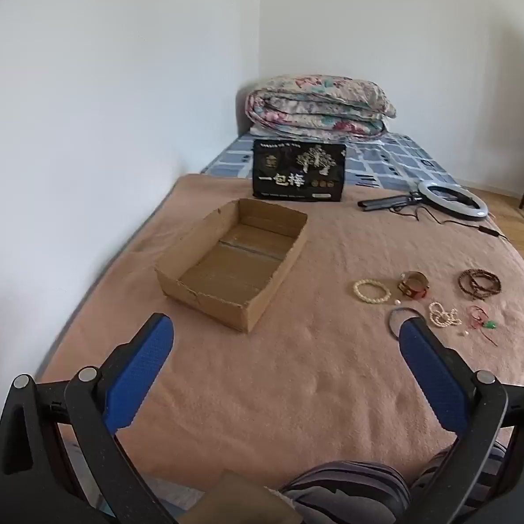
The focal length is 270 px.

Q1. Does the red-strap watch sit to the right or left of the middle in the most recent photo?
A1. right

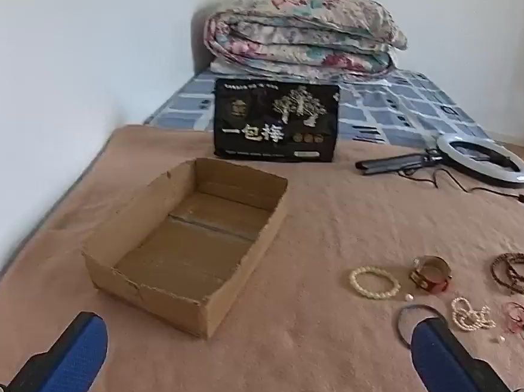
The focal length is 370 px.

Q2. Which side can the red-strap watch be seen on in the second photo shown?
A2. right

